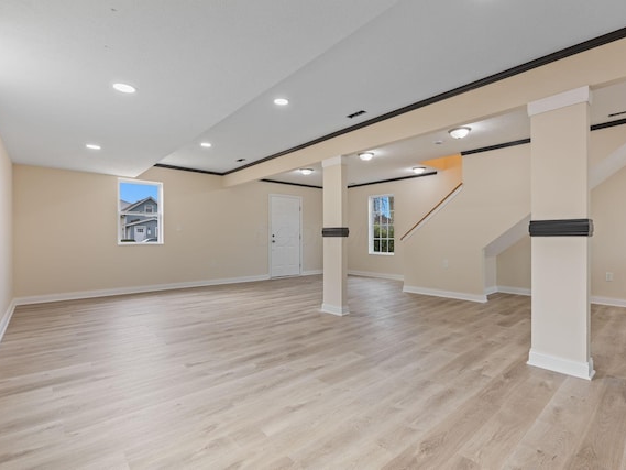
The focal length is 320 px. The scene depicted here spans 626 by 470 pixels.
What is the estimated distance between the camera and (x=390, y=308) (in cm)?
495

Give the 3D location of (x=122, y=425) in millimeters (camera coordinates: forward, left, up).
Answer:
(1968, 1133, -1137)

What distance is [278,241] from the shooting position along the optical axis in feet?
28.8

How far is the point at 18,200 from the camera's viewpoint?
555 centimetres

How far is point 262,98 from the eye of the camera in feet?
11.5

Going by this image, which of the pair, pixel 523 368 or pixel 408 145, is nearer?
pixel 523 368

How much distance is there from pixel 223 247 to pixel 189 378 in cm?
539

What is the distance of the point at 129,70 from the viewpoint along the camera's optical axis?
2.54 m

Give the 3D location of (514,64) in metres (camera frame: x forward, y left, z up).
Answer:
(2.74, -1.76, 1.49)

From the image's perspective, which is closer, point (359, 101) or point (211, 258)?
point (359, 101)

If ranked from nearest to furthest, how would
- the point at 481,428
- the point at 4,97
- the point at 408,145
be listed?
the point at 481,428
the point at 4,97
the point at 408,145

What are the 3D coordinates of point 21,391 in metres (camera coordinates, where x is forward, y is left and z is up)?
(2.45, 2.14, -1.15)

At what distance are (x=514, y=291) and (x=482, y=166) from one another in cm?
253

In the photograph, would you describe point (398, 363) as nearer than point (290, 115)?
Yes

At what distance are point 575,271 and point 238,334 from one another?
3347 mm

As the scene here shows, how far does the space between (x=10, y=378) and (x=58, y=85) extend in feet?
7.94

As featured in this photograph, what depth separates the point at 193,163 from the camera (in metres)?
6.74

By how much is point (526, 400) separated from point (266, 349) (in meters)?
2.21

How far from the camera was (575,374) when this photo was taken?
98.2 inches

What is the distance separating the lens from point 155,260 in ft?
22.6

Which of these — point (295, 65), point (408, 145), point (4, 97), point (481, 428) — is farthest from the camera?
point (408, 145)

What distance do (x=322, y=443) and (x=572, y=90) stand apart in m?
3.17

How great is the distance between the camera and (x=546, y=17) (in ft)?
7.05
